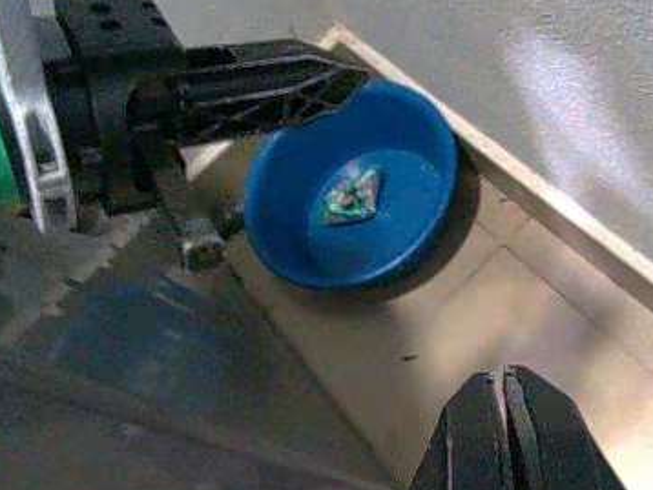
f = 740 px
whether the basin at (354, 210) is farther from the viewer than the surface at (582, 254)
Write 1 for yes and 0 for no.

1

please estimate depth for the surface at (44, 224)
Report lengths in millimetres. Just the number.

249

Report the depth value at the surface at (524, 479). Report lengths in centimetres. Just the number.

8

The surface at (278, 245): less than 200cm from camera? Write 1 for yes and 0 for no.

1

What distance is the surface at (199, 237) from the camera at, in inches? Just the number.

10

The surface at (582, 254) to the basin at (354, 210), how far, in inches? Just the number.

12

